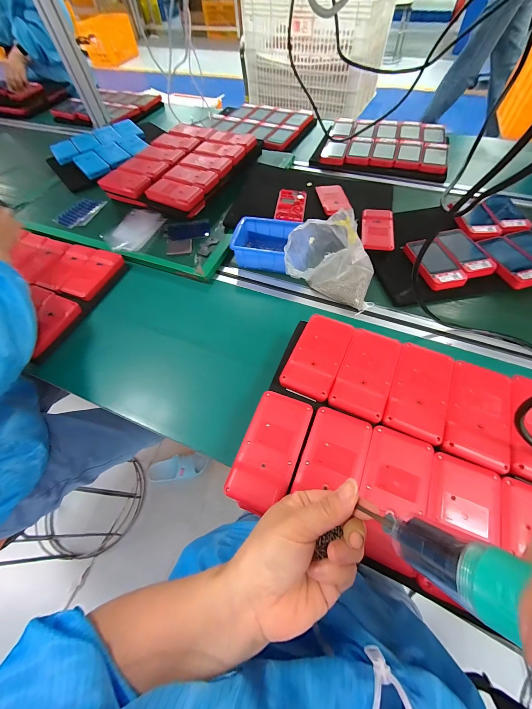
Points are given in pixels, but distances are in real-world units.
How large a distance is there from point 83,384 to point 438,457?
20.72 inches

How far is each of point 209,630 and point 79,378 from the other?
418 mm

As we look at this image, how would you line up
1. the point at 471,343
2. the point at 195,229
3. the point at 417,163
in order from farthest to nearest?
the point at 417,163
the point at 195,229
the point at 471,343

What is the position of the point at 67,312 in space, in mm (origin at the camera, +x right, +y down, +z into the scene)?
(-357, -76, 477)

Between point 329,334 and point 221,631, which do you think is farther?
point 329,334

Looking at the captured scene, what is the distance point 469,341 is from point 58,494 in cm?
81.9

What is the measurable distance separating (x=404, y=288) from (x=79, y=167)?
0.900 meters

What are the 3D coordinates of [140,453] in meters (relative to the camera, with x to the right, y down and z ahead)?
(-0.514, 0.405, 1.082)

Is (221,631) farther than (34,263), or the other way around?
(34,263)

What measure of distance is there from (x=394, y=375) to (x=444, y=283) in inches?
10.19

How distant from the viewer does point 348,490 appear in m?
0.198

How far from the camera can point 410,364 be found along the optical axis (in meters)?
0.329

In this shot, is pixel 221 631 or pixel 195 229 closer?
pixel 221 631

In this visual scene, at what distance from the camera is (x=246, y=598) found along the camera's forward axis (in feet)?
0.580

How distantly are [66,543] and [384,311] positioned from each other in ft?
4.018

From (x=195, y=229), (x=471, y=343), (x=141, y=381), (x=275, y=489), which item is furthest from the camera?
(x=195, y=229)

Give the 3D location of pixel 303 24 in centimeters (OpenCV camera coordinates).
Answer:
(17.7, -157.8, 126.7)

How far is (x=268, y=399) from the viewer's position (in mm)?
316

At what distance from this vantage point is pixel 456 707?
0.170m

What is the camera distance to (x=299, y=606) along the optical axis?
7.19 inches

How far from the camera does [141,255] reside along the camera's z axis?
21.86 inches

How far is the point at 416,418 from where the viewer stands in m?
0.291

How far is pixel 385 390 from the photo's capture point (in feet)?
1.021
